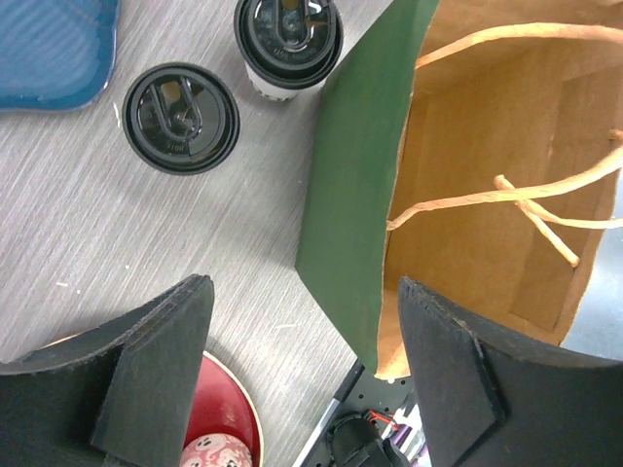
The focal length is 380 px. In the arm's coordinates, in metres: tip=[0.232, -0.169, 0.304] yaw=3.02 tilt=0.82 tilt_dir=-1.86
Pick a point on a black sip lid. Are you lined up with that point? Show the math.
Black sip lid: at (288, 38)
Where the gripper would land, going straight down: (263, 233)
Error right in the image ~ 0.014 m
Error up in the image ~ 0.162 m
Image right, in the arm's axes = (cos(yaw), sin(yaw)) = (cos(3.02), sin(3.02)) = (-0.993, 0.121)
Image up, in the arm's axes = (-sin(yaw), cos(yaw)) = (-0.121, -0.993)
Move = error right * image right + error up * image up = 0.014 * (-0.993, 0.121) + 0.162 * (-0.121, -0.993) = (-0.034, -0.159) m
Goal = tip + move = (0.232, -0.169) + (-0.034, -0.159) = (0.198, -0.328) m
Distance to move = sqrt((-0.034)**2 + (-0.159)**2) = 0.163 m
Lined up (within 0.02 m)? 0.163 >= 0.02, so no
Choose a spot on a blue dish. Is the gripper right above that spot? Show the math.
Blue dish: at (56, 43)
Where the gripper would land, going straight down: (263, 233)
Error right in the image ~ -0.196 m
Error up in the image ~ 0.188 m
Image right, in the arm's axes = (cos(yaw), sin(yaw)) = (cos(3.02), sin(3.02)) = (-0.993, 0.121)
Image up, in the arm's axes = (-sin(yaw), cos(yaw)) = (-0.121, -0.993)
Move = error right * image right + error up * image up = -0.196 * (-0.993, 0.121) + 0.188 * (-0.121, -0.993) = (0.172, -0.210) m
Goal = tip + move = (0.232, -0.169) + (0.172, -0.210) = (0.404, -0.379) m
Distance to move = sqrt(0.172**2 + (-0.210)**2) = 0.271 m
Lined up (within 0.02 m)? 0.271 >= 0.02, so no
